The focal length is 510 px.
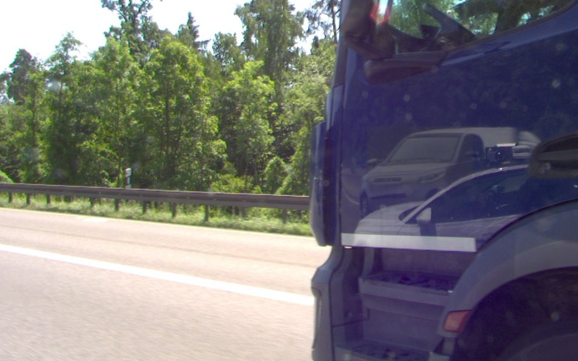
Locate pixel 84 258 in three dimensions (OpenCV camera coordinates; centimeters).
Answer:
(-321, 118, 874)

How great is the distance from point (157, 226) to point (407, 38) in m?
11.5

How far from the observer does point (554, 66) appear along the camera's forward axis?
1541mm

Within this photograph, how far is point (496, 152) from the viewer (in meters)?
1.70

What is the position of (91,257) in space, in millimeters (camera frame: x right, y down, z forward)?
(-3093, 1174, 8757)

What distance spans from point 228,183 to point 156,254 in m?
23.4

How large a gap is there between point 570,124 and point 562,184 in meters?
0.19

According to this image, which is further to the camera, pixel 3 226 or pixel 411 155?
pixel 3 226

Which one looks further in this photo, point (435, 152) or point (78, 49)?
point (78, 49)

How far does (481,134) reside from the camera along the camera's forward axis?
1.72 meters

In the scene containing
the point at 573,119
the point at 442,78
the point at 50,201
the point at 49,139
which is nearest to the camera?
the point at 573,119

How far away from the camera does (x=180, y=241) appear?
10315 mm

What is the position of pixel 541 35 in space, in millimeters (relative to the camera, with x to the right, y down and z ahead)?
(864, -478, 1610)

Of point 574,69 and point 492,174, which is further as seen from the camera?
point 492,174

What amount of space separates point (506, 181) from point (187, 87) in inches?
1233

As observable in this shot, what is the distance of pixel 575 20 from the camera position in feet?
5.57

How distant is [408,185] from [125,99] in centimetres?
3373

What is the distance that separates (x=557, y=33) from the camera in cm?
172

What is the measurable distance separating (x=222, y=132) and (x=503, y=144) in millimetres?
38646

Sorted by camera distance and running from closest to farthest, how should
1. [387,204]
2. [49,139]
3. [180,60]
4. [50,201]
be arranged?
[387,204], [50,201], [180,60], [49,139]

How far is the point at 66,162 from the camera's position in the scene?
38.6 metres

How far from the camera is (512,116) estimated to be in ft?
5.42

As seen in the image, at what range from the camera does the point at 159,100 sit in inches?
1267
